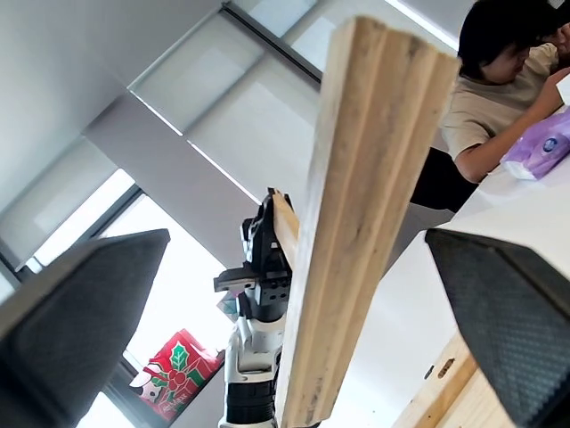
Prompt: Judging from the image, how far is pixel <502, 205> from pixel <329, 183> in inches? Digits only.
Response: 26.4

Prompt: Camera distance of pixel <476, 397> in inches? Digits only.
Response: 10.3

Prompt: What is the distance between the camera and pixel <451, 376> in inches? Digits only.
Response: 12.2

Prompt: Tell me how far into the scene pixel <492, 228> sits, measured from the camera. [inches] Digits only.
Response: 21.3

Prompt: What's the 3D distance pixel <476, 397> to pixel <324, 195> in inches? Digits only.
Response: 12.0

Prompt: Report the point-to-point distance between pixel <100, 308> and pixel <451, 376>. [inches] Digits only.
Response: 14.7

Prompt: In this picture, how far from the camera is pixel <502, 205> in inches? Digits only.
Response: 22.8

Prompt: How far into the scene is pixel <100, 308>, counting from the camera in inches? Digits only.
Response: 2.4

